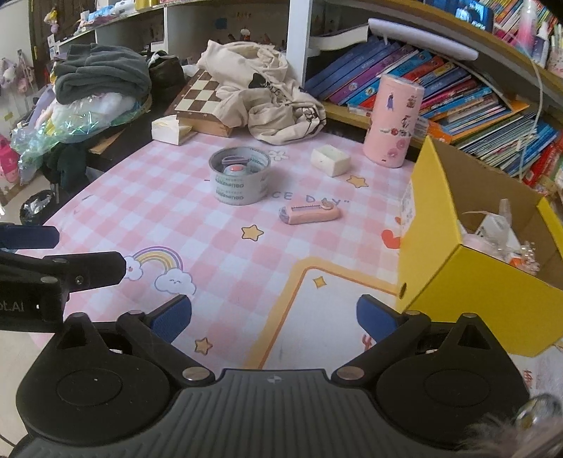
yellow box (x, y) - column 468, row 282
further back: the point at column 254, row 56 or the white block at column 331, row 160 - the point at column 254, row 56
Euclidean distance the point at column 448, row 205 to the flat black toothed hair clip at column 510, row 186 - no flat black toothed hair clip in view
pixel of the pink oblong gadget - column 310, row 212
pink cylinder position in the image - column 392, row 120
